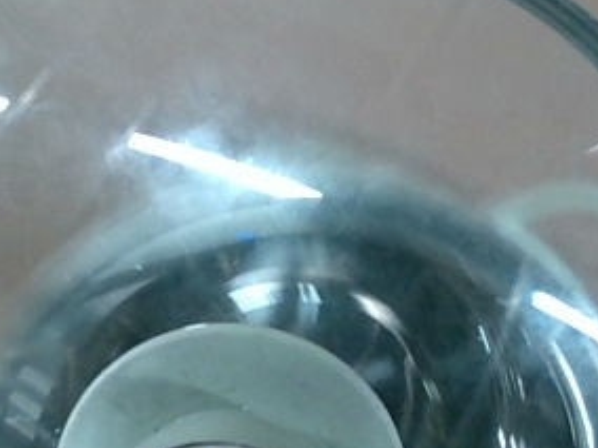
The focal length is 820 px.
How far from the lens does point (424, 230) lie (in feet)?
0.647

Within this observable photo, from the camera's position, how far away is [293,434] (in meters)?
0.149

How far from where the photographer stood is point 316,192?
0.199 m

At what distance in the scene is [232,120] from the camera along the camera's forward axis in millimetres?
222

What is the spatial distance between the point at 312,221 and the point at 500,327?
0.052 meters

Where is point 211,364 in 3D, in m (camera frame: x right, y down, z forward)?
(-0.018, 0.028, 0.164)

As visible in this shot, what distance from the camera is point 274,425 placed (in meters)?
0.149

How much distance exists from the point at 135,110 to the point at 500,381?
118mm

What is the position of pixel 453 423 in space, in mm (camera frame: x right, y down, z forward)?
(37, 48, 199)

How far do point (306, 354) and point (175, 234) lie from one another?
0.170 ft

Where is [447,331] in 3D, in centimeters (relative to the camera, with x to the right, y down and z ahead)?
(3.6, 2.6, 19.9)

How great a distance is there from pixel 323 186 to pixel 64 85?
0.074 m

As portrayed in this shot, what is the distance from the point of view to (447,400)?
0.653 ft

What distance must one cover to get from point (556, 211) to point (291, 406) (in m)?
0.155

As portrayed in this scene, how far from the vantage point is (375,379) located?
0.196 meters

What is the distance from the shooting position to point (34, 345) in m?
0.199

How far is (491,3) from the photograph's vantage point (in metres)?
0.294
